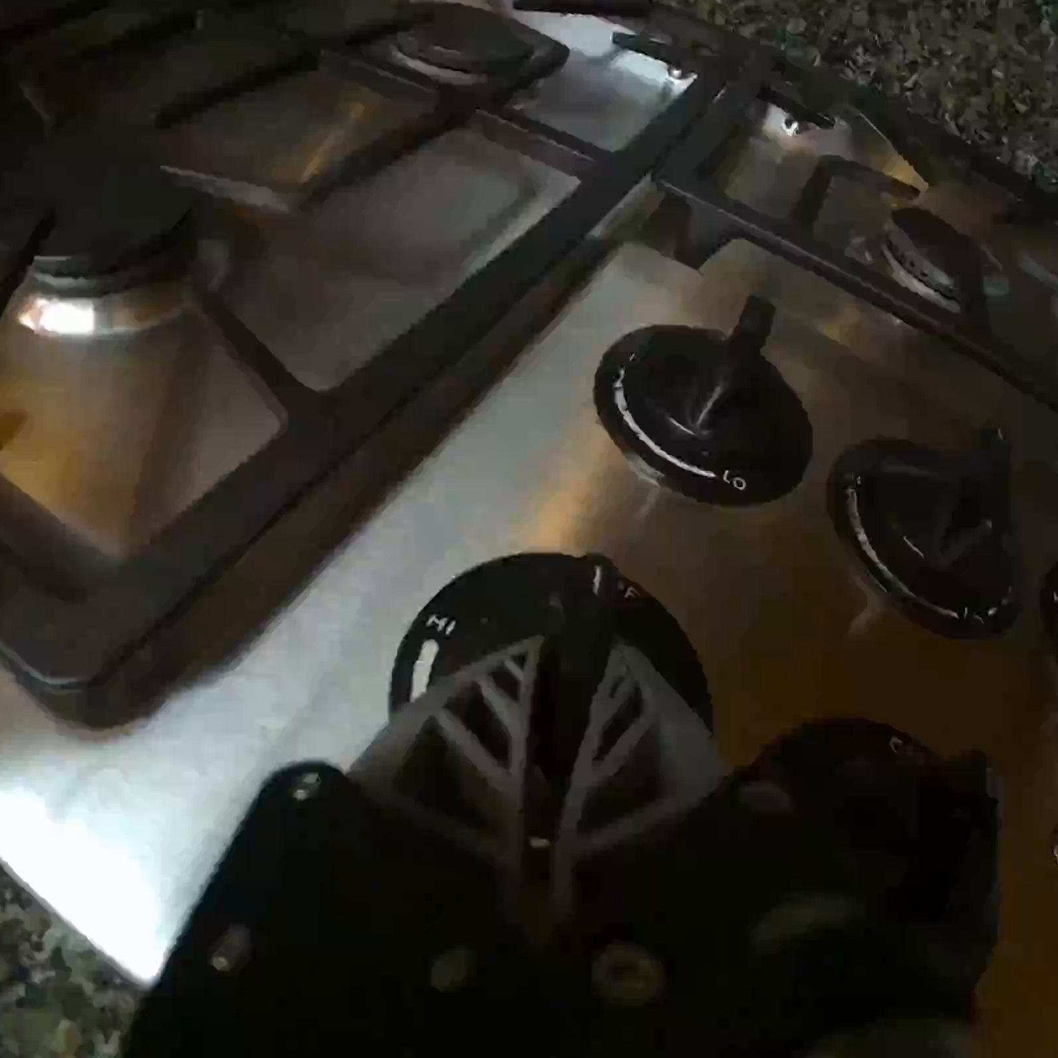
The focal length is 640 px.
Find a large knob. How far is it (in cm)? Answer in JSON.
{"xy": [922, 516], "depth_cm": 17.0}
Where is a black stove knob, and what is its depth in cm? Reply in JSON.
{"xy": [694, 403], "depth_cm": 17.3}
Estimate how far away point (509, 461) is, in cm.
16.8
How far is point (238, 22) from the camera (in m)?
0.255
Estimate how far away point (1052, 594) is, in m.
0.175
